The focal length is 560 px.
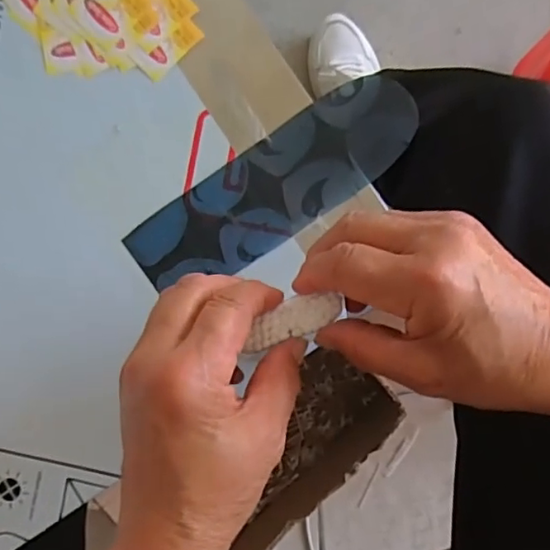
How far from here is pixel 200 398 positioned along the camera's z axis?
21.3cm

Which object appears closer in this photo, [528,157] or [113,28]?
[528,157]

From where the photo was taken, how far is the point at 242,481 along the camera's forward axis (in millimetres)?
225

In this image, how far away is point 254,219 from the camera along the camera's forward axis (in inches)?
13.69

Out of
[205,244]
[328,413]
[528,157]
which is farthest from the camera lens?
[328,413]

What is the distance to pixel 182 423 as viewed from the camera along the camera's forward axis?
0.214 metres

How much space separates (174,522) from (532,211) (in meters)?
0.242

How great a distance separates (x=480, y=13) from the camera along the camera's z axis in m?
0.810

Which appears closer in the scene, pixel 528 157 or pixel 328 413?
pixel 528 157

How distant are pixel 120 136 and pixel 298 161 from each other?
113mm

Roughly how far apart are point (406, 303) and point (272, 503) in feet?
2.112

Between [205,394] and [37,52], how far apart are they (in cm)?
26.6

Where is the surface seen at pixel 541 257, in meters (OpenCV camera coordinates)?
(0.145, -0.010, 0.305)

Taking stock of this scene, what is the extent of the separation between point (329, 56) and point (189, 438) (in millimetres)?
642

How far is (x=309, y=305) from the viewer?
0.891 feet

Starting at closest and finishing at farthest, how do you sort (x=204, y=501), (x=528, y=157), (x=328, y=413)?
(x=204, y=501), (x=528, y=157), (x=328, y=413)

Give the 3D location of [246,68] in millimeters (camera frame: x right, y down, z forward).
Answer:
(-18, -129, 349)

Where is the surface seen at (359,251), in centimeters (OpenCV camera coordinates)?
(3.5, -1.0, 23.3)

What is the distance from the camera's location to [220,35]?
13.85 inches

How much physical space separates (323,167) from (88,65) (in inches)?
6.37

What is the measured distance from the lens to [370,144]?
344mm

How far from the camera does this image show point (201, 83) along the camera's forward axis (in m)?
0.351

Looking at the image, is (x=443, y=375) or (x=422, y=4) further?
(x=422, y=4)
